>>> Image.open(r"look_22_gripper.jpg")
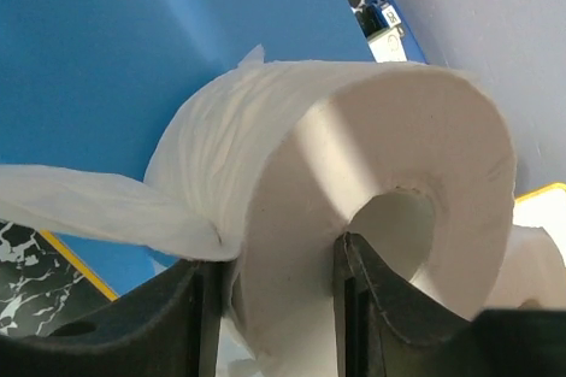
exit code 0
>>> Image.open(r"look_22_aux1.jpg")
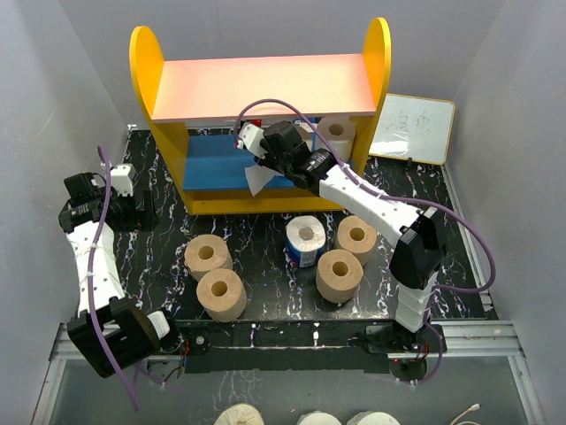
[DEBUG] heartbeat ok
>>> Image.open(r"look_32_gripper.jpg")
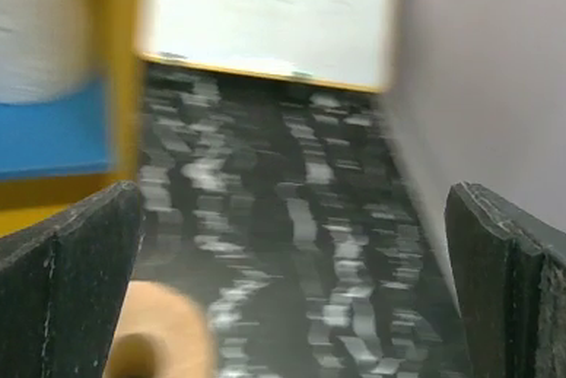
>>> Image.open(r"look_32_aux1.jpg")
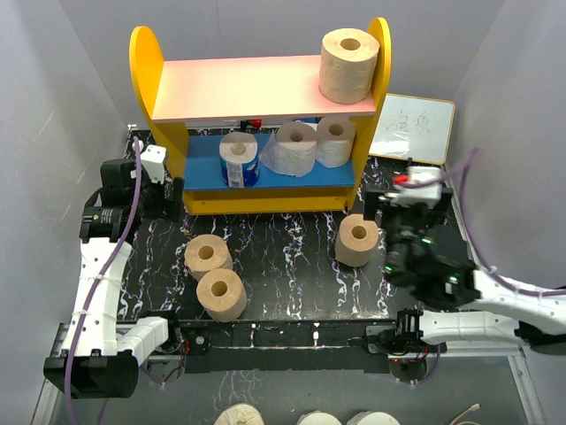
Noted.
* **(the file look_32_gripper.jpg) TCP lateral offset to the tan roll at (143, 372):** 115 mm left
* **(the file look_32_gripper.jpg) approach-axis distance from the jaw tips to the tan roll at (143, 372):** 39 mm
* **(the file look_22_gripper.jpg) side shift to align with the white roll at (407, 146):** 36 mm right
